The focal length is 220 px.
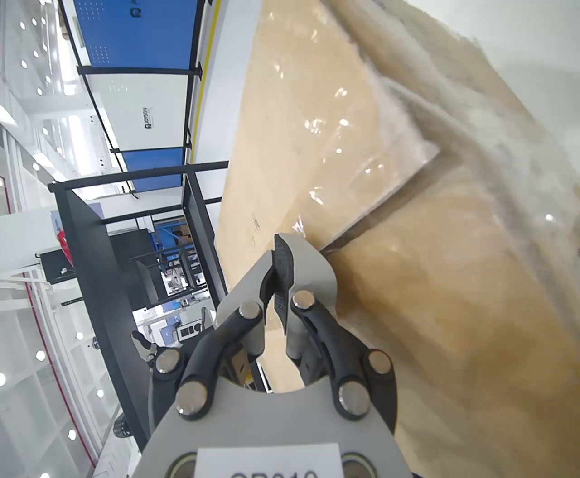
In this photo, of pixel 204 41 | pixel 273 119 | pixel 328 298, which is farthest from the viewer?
pixel 204 41

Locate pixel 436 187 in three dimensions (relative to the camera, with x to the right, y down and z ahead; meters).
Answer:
(0.047, -0.016, 0.065)

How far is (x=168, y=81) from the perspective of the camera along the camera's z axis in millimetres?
2279

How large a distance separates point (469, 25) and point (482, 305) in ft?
0.71

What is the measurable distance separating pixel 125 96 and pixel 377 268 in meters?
3.22

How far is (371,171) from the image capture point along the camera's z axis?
7.5cm

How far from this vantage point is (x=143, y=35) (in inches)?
68.61

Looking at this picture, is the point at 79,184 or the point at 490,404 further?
the point at 79,184

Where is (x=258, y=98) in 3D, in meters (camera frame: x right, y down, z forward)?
(-0.016, -0.086, 0.129)

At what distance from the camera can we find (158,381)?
62 mm

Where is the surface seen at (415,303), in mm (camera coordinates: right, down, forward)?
(49, 23, 81)

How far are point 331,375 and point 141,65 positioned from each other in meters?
2.97

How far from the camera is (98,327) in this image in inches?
20.78

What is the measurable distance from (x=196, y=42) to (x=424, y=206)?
9.325ft

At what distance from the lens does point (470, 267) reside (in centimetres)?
6.3

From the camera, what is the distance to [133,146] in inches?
119.17

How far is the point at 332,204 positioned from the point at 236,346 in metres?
0.07

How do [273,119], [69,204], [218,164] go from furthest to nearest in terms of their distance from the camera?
1. [218,164]
2. [69,204]
3. [273,119]

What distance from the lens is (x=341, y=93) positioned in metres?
0.08

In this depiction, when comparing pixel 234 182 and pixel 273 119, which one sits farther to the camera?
pixel 234 182

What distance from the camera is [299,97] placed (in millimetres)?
97

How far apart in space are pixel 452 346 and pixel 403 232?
0.04 metres

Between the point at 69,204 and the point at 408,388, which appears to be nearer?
the point at 408,388
